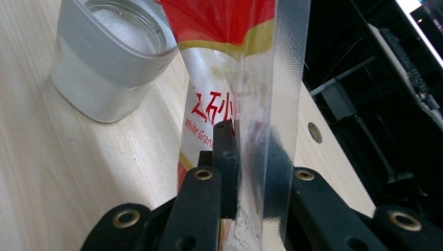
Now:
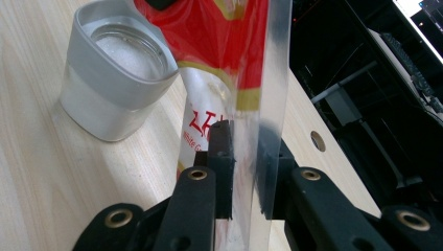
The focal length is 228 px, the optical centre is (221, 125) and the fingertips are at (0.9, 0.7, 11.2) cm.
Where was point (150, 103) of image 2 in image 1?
[148, 81]
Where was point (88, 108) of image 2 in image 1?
[80, 84]
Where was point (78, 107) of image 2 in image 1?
[70, 83]
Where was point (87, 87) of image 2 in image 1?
[79, 61]
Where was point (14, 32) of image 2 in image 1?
out of view
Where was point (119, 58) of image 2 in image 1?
[114, 31]
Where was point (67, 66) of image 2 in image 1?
[58, 38]
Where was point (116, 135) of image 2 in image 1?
[110, 116]
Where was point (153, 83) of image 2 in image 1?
[150, 57]
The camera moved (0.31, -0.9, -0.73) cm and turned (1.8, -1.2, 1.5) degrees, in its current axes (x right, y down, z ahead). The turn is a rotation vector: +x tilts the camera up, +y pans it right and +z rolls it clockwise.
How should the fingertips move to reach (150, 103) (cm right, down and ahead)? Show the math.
Same point in image 1: (148, 81)
Lens distortion: small
Corrected for the turn = (148, 81) rotated by (-1.8, 1.2, -1.5) degrees = (153, 90)
Parallax in y = 90 - 103 = -13 px
Pixels from centre = 90 - 125 = -35 px
Depth = (focal length * move down - pixels from centre * move ahead) / parallax = (228 * (-0.9) - (-35) * (-0.73)) / (-13) = (-205.2 - 25.55) / (-13) = -230.75 / (-13) = 17.8 cm
Right of the camera = (x - centre x) * depth / focal length = (150 - 221) * 17.8 / 228 = -5.5 cm
Down from the camera = (y - centre y) * depth / focal length = (103 - 125) * 17.8 / 228 = -1.7 cm
Offset = (right, down, depth) - fingertips = (-5.5, -1.7, 17.8) - (0.9, 0.7, 11.2) = (-6.4, -2.4, 6.6) cm
Between the fingers? no
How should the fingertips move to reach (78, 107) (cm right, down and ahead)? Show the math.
Same point in image 1: (70, 83)
Lens distortion: small
Corrected for the turn = (70, 83) rotated by (-1.8, 1.2, -1.5) degrees = (77, 95)
Parallax in y = 95 - 107 = -12 px
Pixels from centre = 95 - 125 = -30 px
Depth = (focal length * move down - pixels from centre * move ahead) / parallax = (228 * (-0.9) - (-30) * (-0.73)) / (-12) = (-205.2 - 21.9) / (-12) = -227.1 / (-12) = 18.9 cm
Right of the camera = (x - centre x) * depth / focal length = (78 - 221) * 18.9 / 228 = -11.9 cm
Down from the camera = (y - centre y) * depth / focal length = (107 - 125) * 18.9 / 228 = -1.5 cm
Offset = (right, down, depth) - fingertips = (-11.9, -1.5, 18.9) - (0.9, 0.7, 11.2) = (-12.8, -2.2, 7.7) cm
Between the fingers? no
